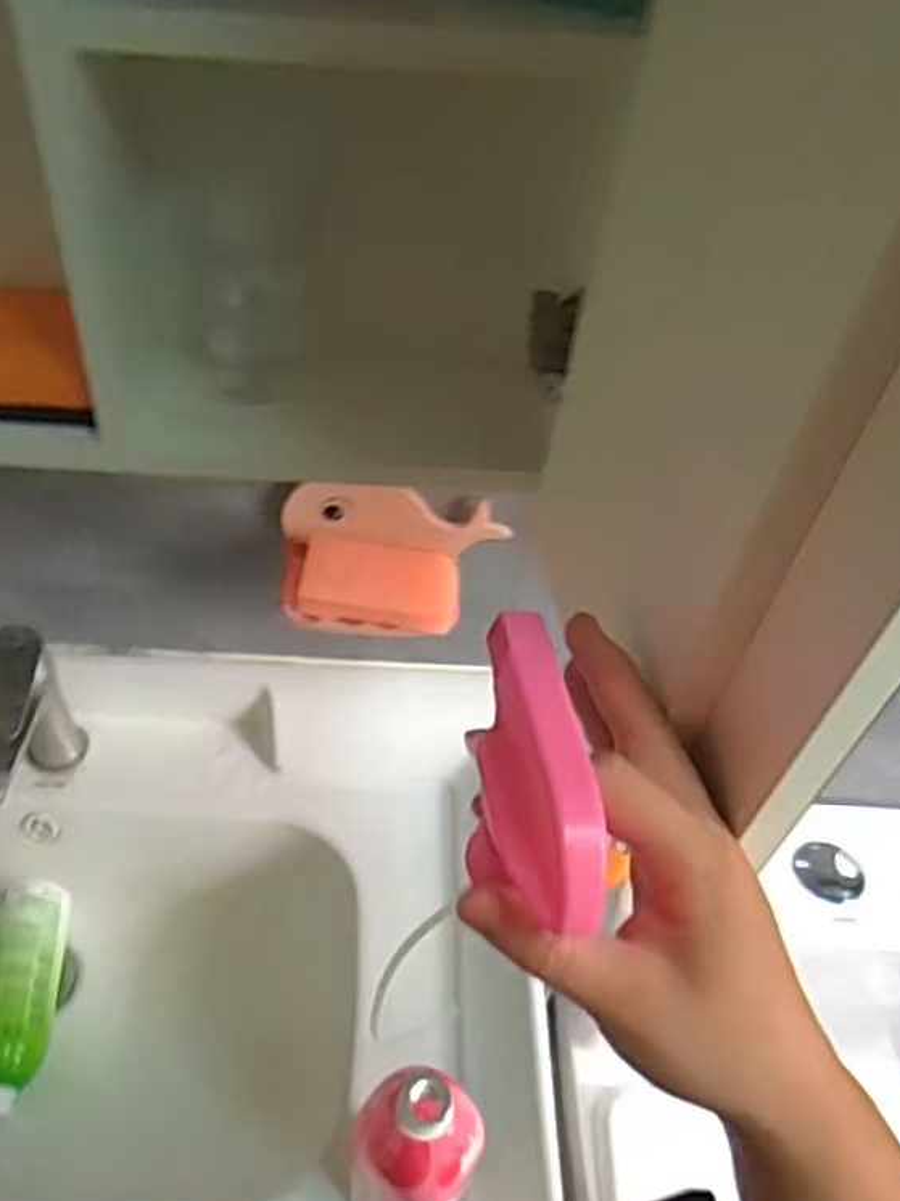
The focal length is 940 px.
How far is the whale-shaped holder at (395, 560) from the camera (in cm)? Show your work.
Edges: (279, 521), (511, 536)
Physical size ≈ 16.3 cm
Apparent size = √((511 − 279)² + (536 − 521)²) = 232 px
Distance from the camera = focal length × physical size ÷ apparent size = 940 × 16.3 ÷ 232 = 66.0 cm
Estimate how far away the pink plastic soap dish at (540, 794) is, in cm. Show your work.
Edges: (542, 618), (530, 920)
Physical size ≈ 8.5 cm
Apparent size = √((542 − 530)² + (920 − 618)²) = 302 px
Distance from the camera = focal length × physical size ÷ apparent size = 940 × 8.5 ÷ 302 = 26.5 cm
